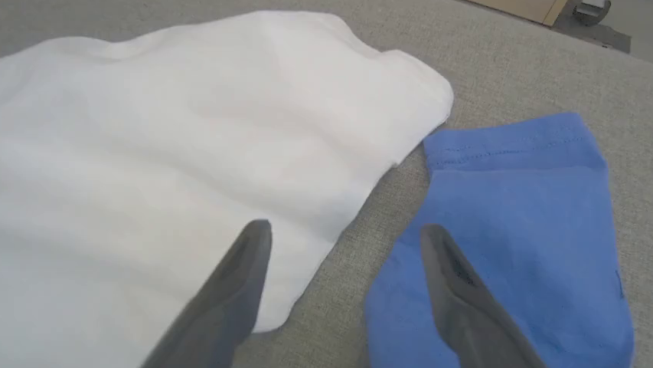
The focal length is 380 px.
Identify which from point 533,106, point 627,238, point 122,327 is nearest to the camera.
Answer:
point 122,327

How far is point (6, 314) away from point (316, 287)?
0.473ft

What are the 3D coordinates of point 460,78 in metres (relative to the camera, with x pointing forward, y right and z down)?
(0.235, 0.083, -0.065)

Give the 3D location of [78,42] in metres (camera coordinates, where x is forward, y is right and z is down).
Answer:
(0.233, -0.153, -0.087)

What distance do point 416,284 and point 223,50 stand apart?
0.165 m

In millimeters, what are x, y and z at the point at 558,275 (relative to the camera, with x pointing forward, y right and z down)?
(168, 106, 42)

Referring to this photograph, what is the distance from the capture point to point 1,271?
177mm

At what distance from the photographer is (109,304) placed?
6.74 inches

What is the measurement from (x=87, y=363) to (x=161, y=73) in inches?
5.88

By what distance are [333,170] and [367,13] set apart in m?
0.134

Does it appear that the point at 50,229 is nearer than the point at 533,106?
Yes

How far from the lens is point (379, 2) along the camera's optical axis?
0.891 ft

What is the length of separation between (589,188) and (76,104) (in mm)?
277

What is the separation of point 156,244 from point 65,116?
0.298ft

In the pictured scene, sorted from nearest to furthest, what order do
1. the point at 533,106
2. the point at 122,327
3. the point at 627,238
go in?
the point at 122,327, the point at 627,238, the point at 533,106

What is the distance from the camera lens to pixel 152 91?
0.681ft

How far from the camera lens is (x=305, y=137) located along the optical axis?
0.660ft

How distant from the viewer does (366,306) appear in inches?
6.76

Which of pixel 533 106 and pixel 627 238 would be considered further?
pixel 533 106

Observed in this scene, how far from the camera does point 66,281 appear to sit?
0.175 m

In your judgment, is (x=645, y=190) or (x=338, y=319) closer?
(x=338, y=319)

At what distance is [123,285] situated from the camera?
0.175m

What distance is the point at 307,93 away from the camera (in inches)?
8.38
